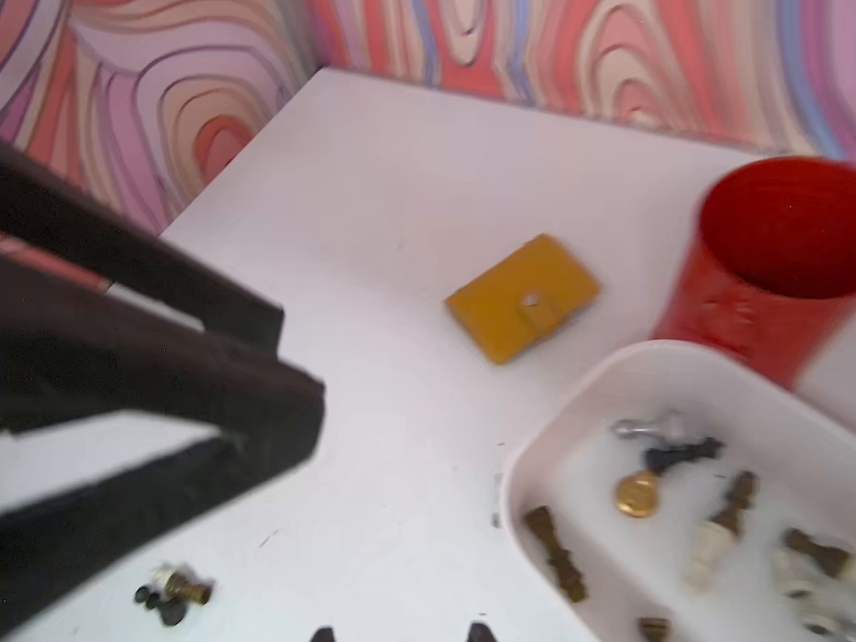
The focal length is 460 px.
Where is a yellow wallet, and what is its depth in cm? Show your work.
Position in the image: (521, 299)
Endpoints: (471, 335), (578, 261)
Apparent size = √((578 - 471)² + (335 - 261)²) = 130 px
Physical size ≈ 10.8 cm
Depth = focal length · physical size / apparent size = 460 · 10.8 / 130 = 38.2 cm
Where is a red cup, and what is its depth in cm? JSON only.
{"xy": [801, 239], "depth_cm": 28.4}
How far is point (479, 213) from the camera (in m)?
0.464
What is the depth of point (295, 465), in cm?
8.9
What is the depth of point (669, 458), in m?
0.304
